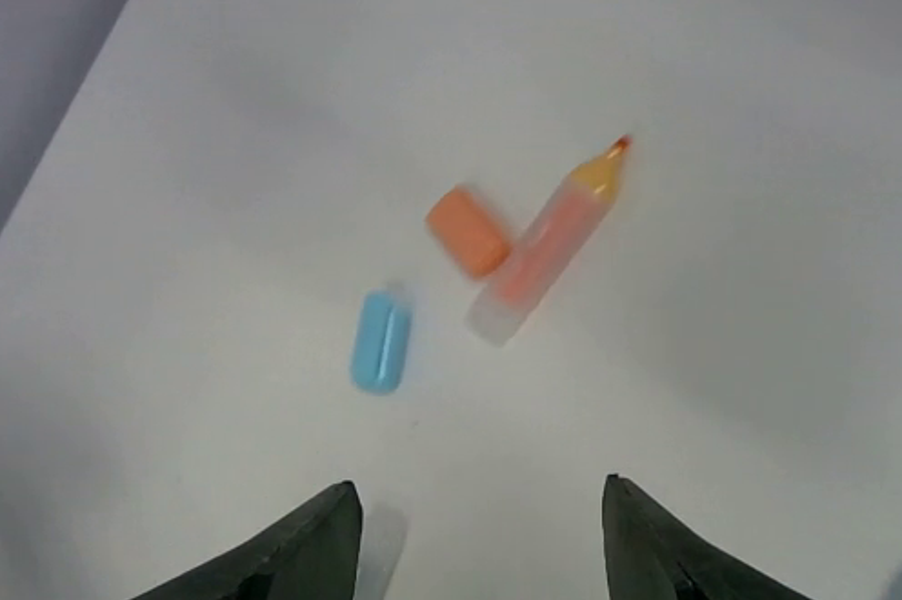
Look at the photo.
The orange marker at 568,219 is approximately 2 cm in width.
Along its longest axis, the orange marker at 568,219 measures 10 cm.
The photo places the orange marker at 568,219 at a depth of 30 cm.
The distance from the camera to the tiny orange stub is 32 cm.
